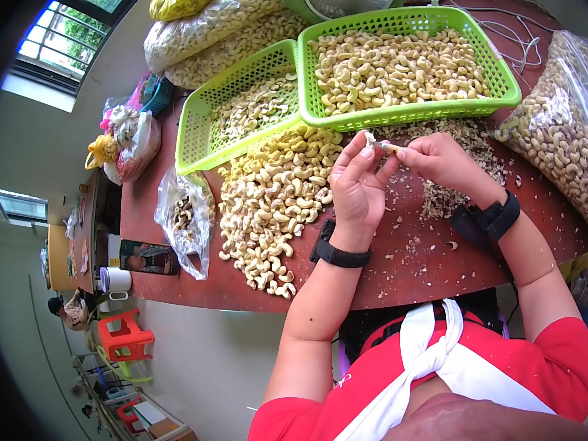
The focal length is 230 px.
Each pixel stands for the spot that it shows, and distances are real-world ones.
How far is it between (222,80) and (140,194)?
0.51m

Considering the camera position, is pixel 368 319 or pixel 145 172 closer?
pixel 368 319

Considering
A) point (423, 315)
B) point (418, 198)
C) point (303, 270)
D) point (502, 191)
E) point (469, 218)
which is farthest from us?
point (303, 270)

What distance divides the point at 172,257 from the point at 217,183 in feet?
0.71

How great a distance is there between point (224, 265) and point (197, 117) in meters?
0.38

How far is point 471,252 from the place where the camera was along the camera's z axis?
0.26 metres

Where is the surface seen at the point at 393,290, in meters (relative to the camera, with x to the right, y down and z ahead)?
(0.148, 0.106, 0.306)

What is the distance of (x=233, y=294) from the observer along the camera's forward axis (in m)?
0.43

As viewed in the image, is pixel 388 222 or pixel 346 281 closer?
pixel 346 281

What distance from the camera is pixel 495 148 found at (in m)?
0.24

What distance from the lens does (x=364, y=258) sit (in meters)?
0.28

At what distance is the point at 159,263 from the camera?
481mm

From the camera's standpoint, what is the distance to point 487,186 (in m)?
0.17

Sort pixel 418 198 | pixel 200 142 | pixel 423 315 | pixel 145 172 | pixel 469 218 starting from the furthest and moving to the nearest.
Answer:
pixel 145 172 → pixel 200 142 → pixel 418 198 → pixel 423 315 → pixel 469 218

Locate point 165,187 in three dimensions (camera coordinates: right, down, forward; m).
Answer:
(-0.282, -0.072, 0.432)

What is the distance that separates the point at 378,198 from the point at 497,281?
0.787ft

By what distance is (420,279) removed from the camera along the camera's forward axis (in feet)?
0.95

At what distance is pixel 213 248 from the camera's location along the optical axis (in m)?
0.48

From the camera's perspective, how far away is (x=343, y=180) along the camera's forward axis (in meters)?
0.25

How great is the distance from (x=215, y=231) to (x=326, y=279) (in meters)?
0.29

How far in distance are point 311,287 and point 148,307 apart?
1.72m

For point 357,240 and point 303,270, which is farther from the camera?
point 303,270

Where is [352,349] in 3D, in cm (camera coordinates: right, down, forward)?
(11.3, 26.4, 39.7)
